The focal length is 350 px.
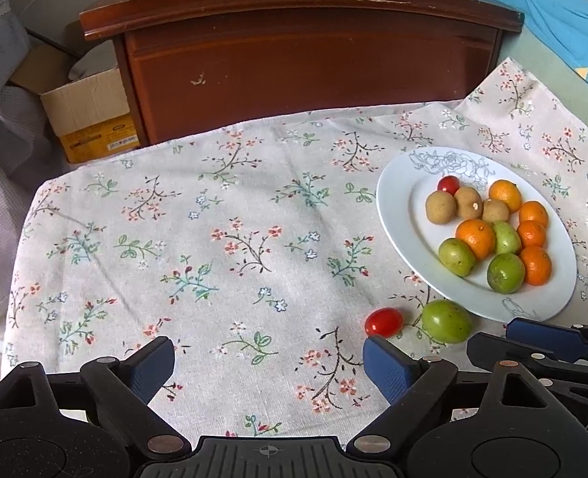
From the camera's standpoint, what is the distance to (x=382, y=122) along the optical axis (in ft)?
1.270

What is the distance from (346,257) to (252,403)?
126 mm

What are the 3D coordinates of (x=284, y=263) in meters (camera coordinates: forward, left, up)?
(0.252, 0.007, -0.018)

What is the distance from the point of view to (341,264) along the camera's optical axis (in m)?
0.256

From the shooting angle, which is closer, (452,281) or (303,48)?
(452,281)

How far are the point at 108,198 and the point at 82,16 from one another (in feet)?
0.569

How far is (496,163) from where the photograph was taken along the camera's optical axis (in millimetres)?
334

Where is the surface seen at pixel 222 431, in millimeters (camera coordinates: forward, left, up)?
(176, 39, -109)

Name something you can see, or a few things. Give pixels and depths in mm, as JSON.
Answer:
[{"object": "loose green fruit", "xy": [446, 320], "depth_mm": 205}, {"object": "cardboard box", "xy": [90, 113], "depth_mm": 398}, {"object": "white plate", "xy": [391, 213], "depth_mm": 273}, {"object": "red cherry tomato", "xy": [384, 322], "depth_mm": 211}, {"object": "dark wooden cabinet", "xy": [306, 62], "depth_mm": 327}]

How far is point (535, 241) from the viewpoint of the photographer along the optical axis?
246 mm

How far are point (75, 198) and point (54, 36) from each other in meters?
0.497

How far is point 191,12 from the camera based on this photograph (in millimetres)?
244

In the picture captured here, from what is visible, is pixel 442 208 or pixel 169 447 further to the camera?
pixel 442 208

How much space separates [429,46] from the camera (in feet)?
1.121

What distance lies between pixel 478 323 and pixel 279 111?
28.3cm

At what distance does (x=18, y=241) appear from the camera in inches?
15.54

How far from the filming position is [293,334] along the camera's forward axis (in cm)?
21.9

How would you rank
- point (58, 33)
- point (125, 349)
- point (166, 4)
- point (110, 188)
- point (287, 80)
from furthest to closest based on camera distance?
point (58, 33)
point (287, 80)
point (110, 188)
point (166, 4)
point (125, 349)
